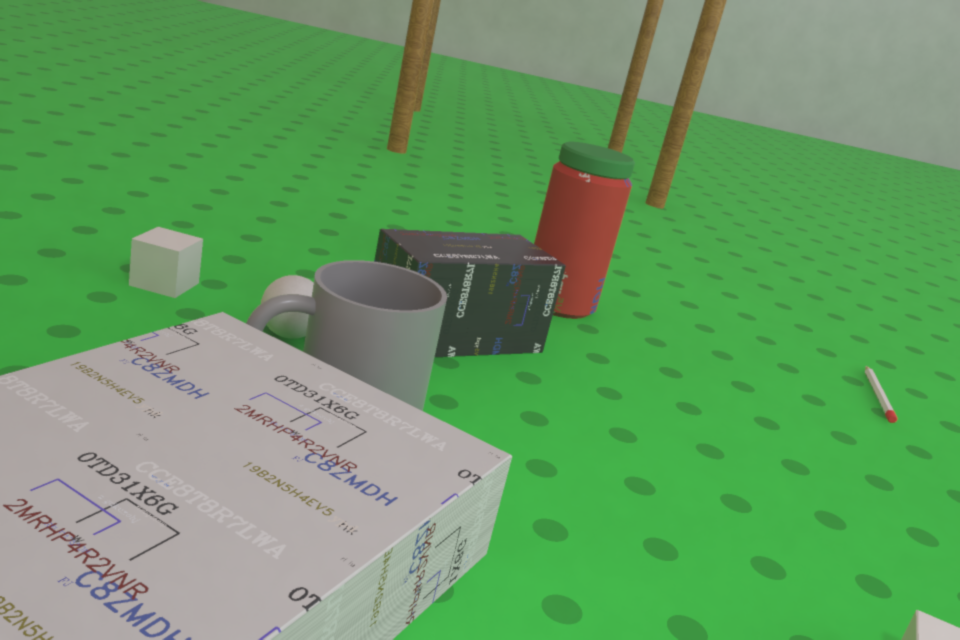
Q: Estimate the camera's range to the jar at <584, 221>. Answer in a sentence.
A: It's roughly 70.1 centimeters from the lens.
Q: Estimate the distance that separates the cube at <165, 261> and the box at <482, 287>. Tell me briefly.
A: Estimated: 22.2 centimeters.
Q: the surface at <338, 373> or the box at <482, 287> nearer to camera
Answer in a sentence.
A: The closer one is the surface at <338, 373>.
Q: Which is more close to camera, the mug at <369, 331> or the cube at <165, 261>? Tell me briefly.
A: Going with the mug.
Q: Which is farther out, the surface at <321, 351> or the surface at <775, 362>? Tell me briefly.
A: Looks like the surface at <775, 362>.
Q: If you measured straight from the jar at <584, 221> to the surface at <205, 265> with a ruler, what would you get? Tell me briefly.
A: Close to 30.4 centimeters.
